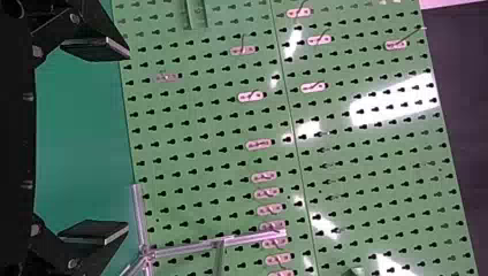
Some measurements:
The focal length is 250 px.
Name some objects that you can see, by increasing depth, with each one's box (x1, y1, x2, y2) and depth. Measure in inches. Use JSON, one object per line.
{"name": "metal rod frame", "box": [121, 184, 287, 276], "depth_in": 27.1}
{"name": "green pegboard", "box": [114, 0, 476, 276], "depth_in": 30.2}

